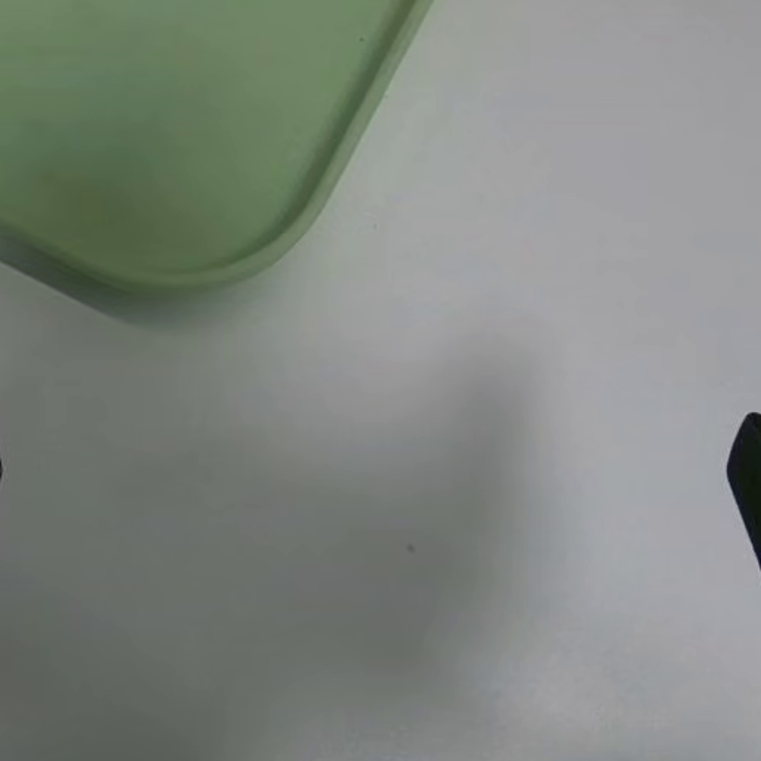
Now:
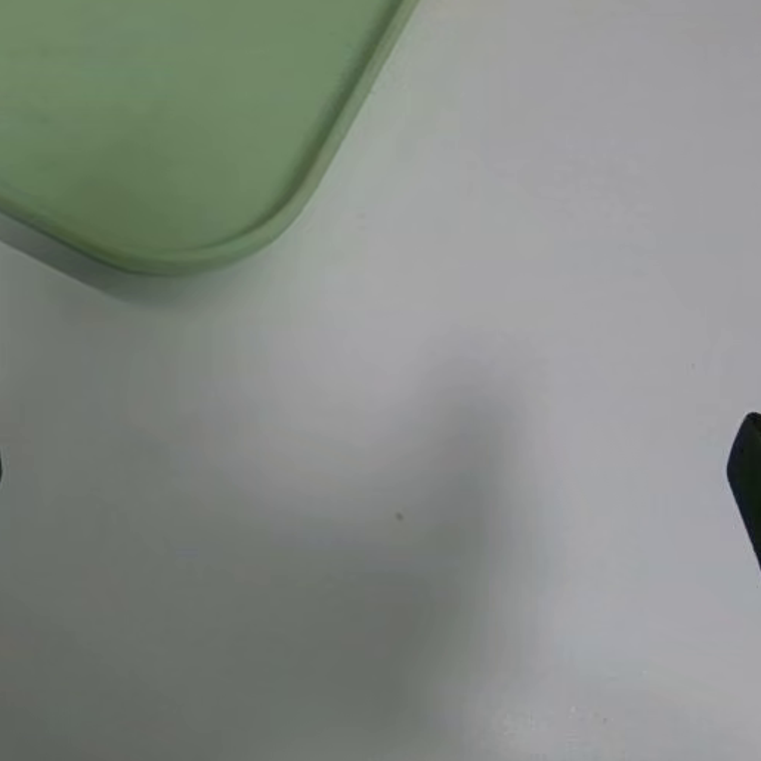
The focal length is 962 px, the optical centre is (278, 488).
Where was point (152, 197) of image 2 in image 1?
[153, 210]
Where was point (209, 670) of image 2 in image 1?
[213, 709]
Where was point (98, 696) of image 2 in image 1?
[100, 737]
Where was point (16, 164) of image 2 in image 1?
[10, 176]
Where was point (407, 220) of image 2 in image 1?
[421, 232]
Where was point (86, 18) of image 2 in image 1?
[82, 15]
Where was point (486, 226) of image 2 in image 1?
[506, 237]
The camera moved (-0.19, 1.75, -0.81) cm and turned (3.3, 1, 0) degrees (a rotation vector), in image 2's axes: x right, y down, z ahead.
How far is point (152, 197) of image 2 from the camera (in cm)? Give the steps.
Same point in image 1: (153, 210)
Lens distortion: small
With the camera's turn undone = (153, 210) rotated by (-3.3, -1, 0) degrees = (138, 269)
Parallax in y = 269 − 197 = 72 px
Pixels from centre = 269 − 488 = -219 px
Depth = (focal length × move down − pixels from centre × move ahead) / parallax = (962 × 1.75 − (-219) × (-0.81)) / 72 = (1683.5 − 177.39) / 72 = 1506.11 / 72 = 20.9 cm
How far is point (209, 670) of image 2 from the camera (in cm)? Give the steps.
Same point in image 1: (213, 709)
Lens distortion: small
With the camera's turn undone = (213, 709) rotated by (-3.3, -1, 0) degrees = (195, 769)
Parallax in y = 769 − 670 = 99 px
Pixels from centre = 769 − 488 = 281 px
Depth = (focal length × move down − pixels from centre × move ahead) / parallax = (962 × 1.75 − 281 × (-0.81)) / 99 = (1683.5 − (-227.61)) / 99 = 1911.11 / 99 = 19.3 cm
